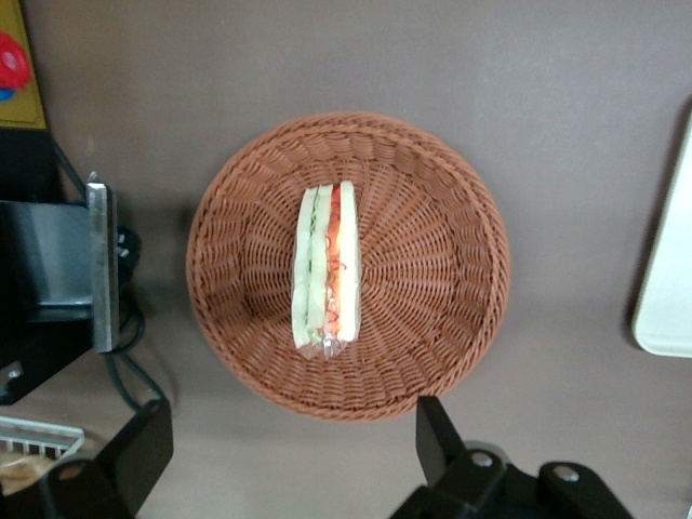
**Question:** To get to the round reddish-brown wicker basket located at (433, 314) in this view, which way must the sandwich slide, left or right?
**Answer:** Right.

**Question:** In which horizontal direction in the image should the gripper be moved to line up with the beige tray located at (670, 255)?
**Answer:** Right.

